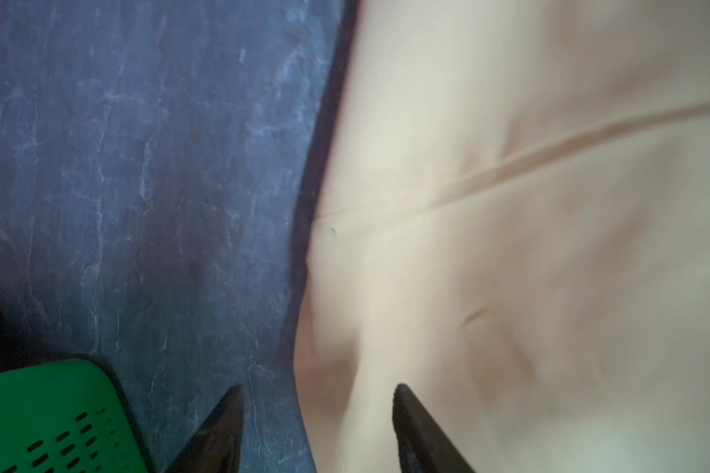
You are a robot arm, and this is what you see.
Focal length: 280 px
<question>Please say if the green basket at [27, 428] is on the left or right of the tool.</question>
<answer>Left.</answer>
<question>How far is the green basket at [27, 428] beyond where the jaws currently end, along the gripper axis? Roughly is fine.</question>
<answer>2 centimetres.</answer>
